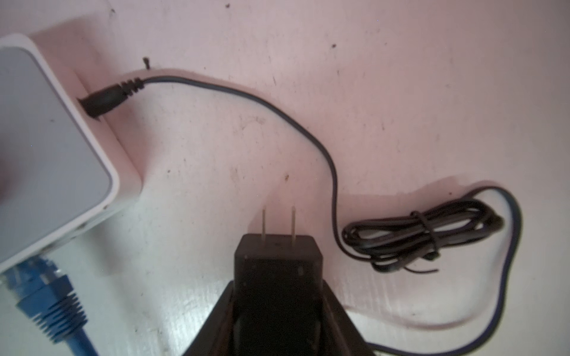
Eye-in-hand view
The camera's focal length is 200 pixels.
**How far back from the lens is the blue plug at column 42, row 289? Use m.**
0.093

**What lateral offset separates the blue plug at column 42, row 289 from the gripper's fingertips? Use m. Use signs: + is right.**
-0.107

